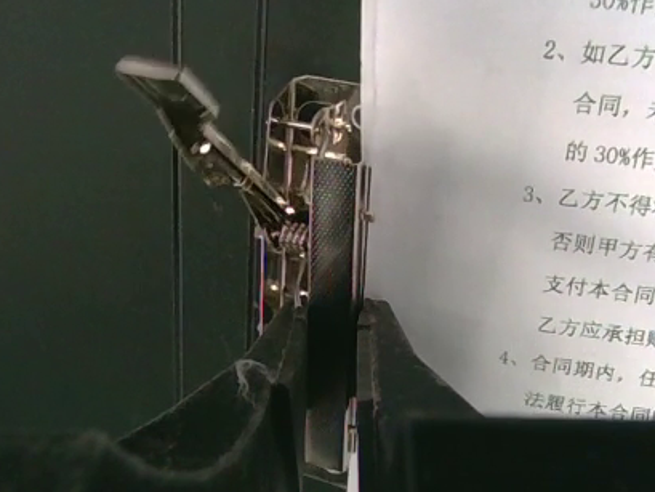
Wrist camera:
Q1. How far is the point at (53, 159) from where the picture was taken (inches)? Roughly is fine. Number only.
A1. 7

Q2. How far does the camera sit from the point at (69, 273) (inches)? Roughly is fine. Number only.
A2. 7

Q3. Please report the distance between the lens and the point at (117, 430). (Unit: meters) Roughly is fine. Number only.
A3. 0.19

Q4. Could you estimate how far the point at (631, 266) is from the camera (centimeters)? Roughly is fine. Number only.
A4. 13

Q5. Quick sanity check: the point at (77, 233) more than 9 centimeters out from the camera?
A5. yes

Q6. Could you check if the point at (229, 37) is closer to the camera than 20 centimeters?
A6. yes

